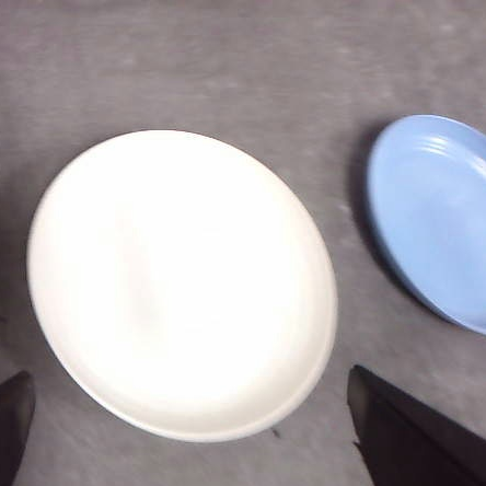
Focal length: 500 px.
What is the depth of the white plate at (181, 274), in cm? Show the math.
Real size ≈ 20.5 cm
Edges: (84, 154), (281, 417)
Apparent size = √((281 − 84)² + (417 − 154)²) = 329 px
Depth = focal length × real size ÷ apparent size = 500 × 20.5 ÷ 329 = 31.2 cm
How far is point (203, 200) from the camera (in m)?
0.364
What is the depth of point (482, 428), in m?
0.381
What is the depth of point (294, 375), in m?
0.318
